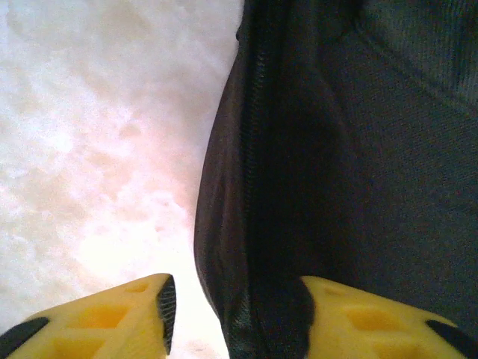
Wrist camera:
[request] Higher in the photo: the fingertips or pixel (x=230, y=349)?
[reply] The fingertips.
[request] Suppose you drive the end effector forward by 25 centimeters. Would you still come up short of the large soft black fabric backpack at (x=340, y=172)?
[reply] No.
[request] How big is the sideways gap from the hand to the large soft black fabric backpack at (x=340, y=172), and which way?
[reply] Right 2.9 inches.
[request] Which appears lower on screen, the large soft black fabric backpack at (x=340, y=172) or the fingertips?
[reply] The fingertips.
